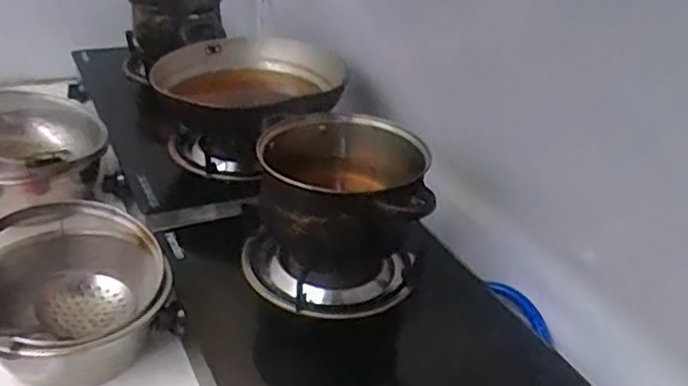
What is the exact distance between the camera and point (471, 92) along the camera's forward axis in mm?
1288

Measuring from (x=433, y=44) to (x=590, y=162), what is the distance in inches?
15.66

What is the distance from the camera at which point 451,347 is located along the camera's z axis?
0.965 m

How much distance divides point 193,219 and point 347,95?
443mm

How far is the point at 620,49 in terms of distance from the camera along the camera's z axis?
1211 millimetres

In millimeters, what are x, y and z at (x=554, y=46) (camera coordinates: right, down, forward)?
(380, -265, 1210)

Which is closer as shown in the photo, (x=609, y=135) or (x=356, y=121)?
(x=356, y=121)

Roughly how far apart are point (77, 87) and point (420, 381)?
3.248 feet

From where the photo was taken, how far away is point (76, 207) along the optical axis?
88.8 cm

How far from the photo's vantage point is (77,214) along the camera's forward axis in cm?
89.6

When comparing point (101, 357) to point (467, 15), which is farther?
point (467, 15)

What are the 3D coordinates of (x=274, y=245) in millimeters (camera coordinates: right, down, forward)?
(-92, 70, 887)

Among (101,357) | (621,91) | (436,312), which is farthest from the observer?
(621,91)

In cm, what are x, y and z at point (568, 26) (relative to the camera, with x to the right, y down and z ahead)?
(39.6, -29.5, 118.3)

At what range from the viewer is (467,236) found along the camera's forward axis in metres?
1.305

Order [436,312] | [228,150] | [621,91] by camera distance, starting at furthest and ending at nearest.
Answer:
[621,91] > [228,150] > [436,312]

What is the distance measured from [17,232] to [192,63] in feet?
1.461

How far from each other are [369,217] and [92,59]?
973 mm

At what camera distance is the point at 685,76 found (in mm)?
1196

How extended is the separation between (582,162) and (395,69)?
41.6cm

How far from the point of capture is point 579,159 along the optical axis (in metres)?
1.322

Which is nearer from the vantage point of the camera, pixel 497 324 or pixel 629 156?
pixel 497 324

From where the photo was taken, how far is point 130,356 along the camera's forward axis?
834 millimetres
